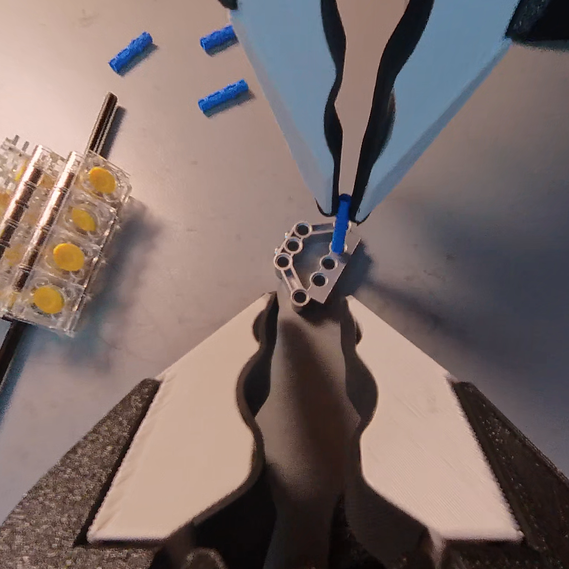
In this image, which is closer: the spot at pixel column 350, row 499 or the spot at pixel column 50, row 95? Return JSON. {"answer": "spot at pixel column 350, row 499"}
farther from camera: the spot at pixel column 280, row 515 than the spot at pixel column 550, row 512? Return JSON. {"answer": true}
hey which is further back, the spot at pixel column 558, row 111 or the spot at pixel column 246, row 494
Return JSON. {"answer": "spot at pixel column 558, row 111"}
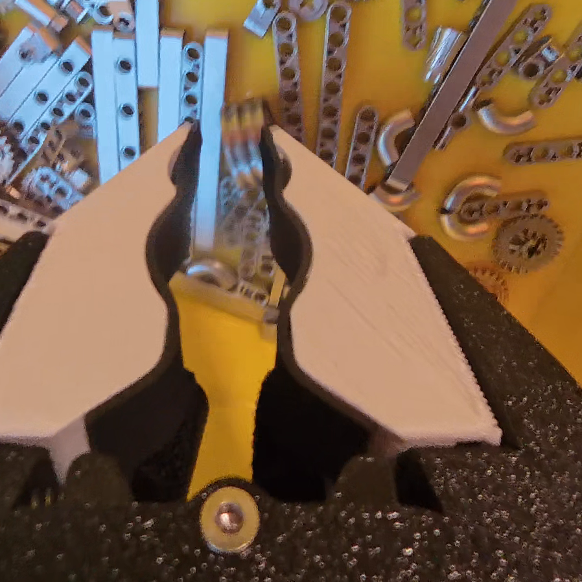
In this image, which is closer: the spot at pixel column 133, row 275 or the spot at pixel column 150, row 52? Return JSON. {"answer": "spot at pixel column 133, row 275"}
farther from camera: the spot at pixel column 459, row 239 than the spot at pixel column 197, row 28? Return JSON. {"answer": true}
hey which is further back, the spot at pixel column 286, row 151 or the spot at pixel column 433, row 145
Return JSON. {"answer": "spot at pixel column 433, row 145"}
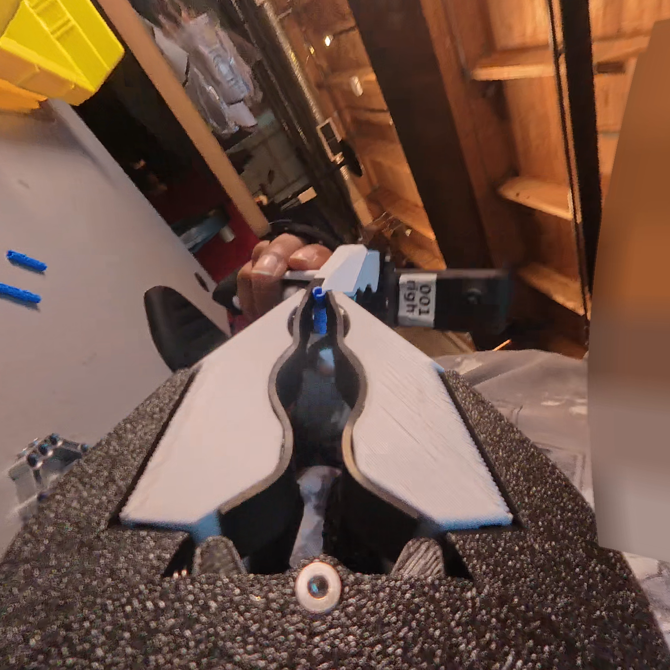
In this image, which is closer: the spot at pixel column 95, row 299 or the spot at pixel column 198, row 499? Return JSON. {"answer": "spot at pixel column 198, row 499"}
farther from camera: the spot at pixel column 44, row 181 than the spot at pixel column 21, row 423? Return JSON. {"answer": true}
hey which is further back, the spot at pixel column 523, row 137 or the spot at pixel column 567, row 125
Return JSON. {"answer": "spot at pixel column 523, row 137"}
